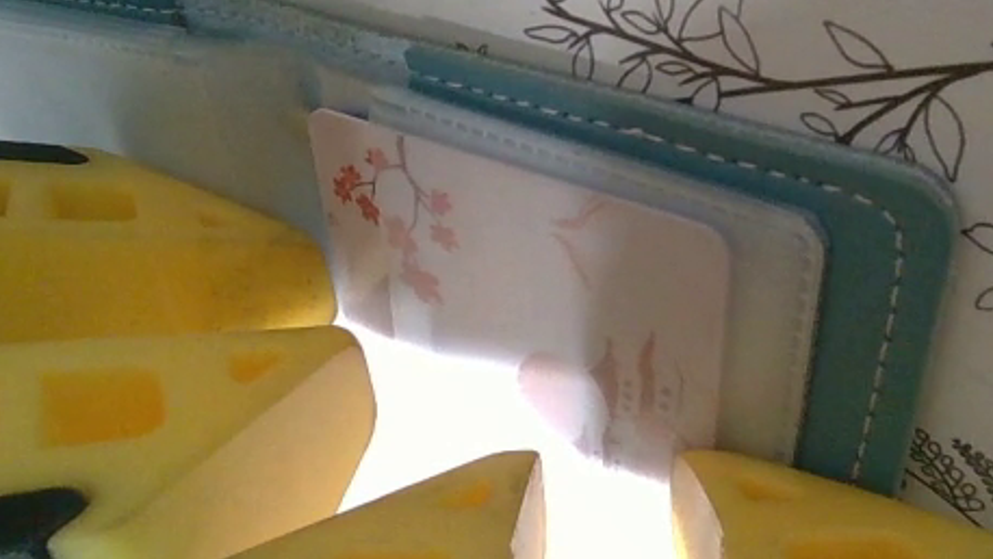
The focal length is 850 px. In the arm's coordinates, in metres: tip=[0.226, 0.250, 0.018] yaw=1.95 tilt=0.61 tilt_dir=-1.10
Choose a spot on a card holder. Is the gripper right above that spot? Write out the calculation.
Card holder: at (196, 83)
Spot straight below the gripper: (651, 448)
Offset right in the image ≈ -0.067 m
Offset up in the image ≈ 0.033 m
Image right, in the arm's axes = (cos(yaw), sin(yaw)) = (cos(1.95), sin(1.95)) = (-0.370, 0.929)
Image up, in the arm's axes = (-sin(yaw), cos(yaw)) = (-0.929, -0.370)
Move = offset right * image right + offset up * image up = -0.067 * (-0.370, 0.929) + 0.033 * (-0.929, -0.370) = (-0.006, -0.074) m
Goal = tip + move = (0.226, 0.250) + (-0.006, -0.074) = (0.220, 0.176) m
Length of the move = sqrt((-0.006)^2 + (-0.074)^2) = 0.074 m
Lined up (within 0.02 m)? 0.074 >= 0.02, so no
